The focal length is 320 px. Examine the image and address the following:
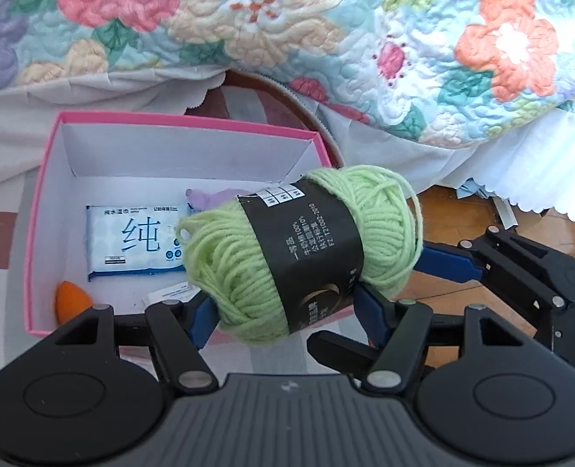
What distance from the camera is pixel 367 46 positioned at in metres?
0.265

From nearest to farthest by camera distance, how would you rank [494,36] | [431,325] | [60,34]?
1. [431,325]
2. [60,34]
3. [494,36]

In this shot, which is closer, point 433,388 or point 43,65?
point 433,388

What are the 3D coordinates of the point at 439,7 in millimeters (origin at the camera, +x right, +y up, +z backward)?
(150, 218, -229)

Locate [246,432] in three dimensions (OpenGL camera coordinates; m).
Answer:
(-0.007, -0.035, -0.048)

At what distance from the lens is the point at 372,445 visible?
0.148ft

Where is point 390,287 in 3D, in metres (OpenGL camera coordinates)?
(0.047, -0.025, -0.141)

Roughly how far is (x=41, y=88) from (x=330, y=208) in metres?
0.323

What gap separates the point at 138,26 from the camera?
23.9 centimetres

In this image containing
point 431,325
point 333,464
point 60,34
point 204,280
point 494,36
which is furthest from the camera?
point 494,36

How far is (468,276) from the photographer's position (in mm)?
152

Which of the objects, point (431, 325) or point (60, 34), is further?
point (60, 34)

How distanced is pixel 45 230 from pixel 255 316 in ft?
0.697

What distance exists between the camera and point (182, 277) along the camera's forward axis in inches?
12.61

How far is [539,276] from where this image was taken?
0.129 metres

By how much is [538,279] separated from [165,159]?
35.4 cm

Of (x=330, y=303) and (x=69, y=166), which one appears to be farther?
(x=69, y=166)

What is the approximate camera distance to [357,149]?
39.5 centimetres

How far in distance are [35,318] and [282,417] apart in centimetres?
21.5

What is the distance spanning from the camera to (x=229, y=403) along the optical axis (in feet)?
0.181

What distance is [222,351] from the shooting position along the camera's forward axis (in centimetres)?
31.4

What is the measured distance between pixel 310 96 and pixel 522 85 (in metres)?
0.267

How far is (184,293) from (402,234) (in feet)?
0.752
